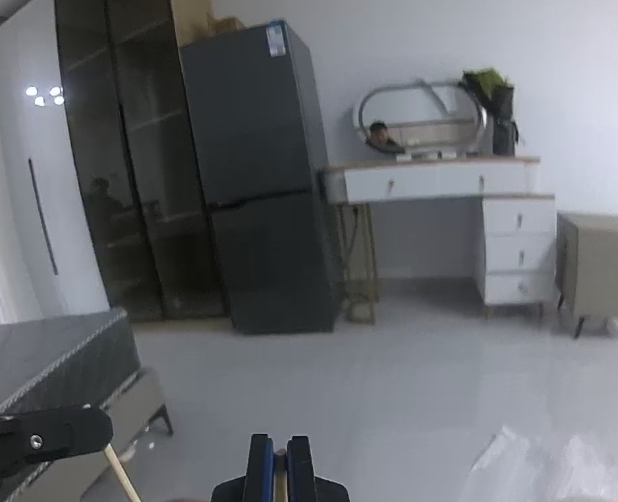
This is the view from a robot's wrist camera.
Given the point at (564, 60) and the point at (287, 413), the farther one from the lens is the point at (564, 60).
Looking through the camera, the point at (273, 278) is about 5.9 feet away.
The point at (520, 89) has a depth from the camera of 5.9 feet.
